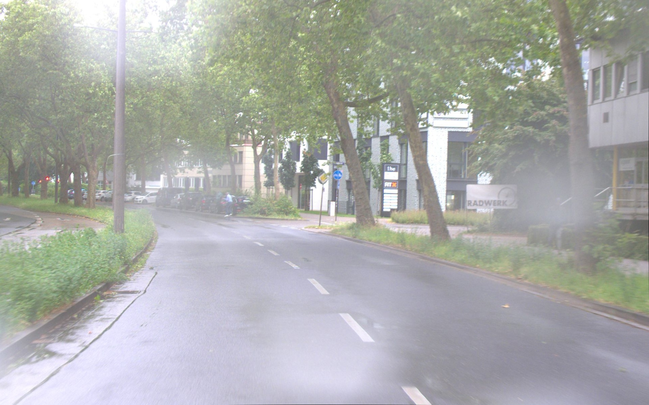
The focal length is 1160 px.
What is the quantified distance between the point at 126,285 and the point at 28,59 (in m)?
55.2

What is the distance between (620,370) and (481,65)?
68.1 feet

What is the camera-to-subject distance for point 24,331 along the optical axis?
39.1 feet

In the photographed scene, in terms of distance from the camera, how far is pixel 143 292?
19077 millimetres

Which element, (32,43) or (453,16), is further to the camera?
(32,43)

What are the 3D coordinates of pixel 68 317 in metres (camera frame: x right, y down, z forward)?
(-3.03, 1.41, 13.79)

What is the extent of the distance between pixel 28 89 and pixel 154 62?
8.45 meters

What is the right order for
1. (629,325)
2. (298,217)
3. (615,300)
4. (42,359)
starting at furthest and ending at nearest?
(298,217) > (615,300) > (629,325) > (42,359)

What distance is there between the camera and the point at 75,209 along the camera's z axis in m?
79.7

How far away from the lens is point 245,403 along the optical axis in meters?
8.68

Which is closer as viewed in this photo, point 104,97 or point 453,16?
point 453,16

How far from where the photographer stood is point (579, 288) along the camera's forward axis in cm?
1858

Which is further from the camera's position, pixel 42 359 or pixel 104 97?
pixel 104 97

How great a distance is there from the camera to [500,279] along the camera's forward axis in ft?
73.3

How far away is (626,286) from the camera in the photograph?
18.1 m

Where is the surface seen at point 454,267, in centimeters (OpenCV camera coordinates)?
(290, 151, 2547)

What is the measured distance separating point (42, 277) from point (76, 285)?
1.71 meters

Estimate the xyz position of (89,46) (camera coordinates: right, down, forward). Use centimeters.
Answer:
(-1513, -986, 7528)

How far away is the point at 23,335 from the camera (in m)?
11.6

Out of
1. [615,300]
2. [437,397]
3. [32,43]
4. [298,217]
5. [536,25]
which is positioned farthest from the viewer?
[298,217]

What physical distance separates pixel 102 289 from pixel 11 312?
22.0ft

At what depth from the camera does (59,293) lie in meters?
13.4

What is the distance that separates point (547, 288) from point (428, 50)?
12.0 metres
